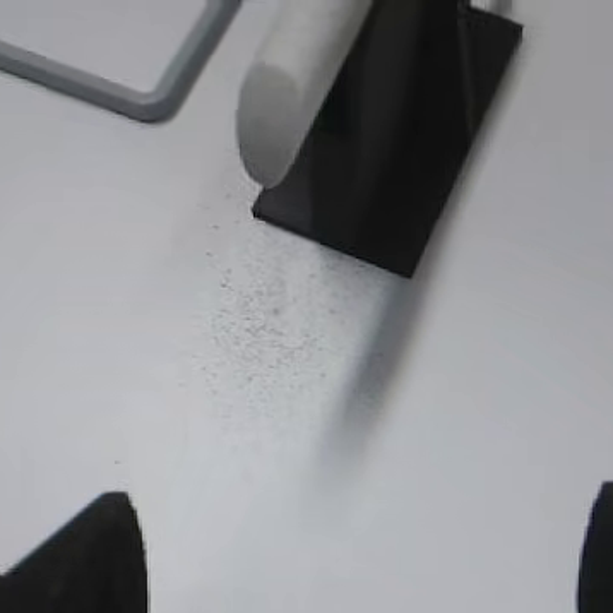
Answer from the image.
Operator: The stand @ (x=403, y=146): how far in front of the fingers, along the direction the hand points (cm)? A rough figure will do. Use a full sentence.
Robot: Depth-wise, along the approach, the stand @ (x=403, y=146) lies in front of the fingers by 29 cm.
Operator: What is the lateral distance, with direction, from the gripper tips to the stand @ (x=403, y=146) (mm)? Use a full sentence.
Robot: To line the gripper up with the stand @ (x=403, y=146), it needs to move 20 mm right.
